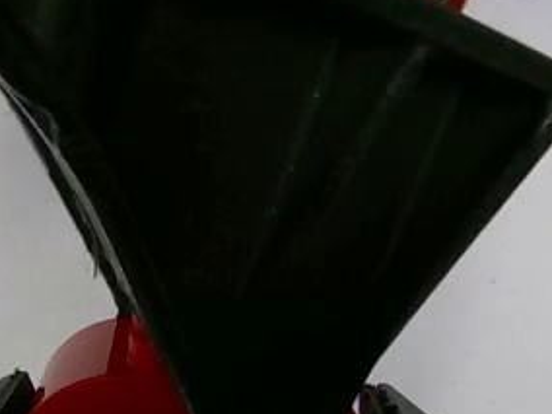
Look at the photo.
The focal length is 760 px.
Which one's further back, the point at x=146, y=304 or the point at x=549, y=401? the point at x=549, y=401
Give me the depth of the point at x=535, y=117. 100mm
Give me the depth of the point at x=28, y=403. 131mm
what is distance between the point at x=37, y=253 and the point at x=549, y=401 251mm
How far from the camera would you say the point at x=158, y=339 is? 102mm
Between the point at x=37, y=253 and the point at x=228, y=372, which is at greater depth? the point at x=37, y=253
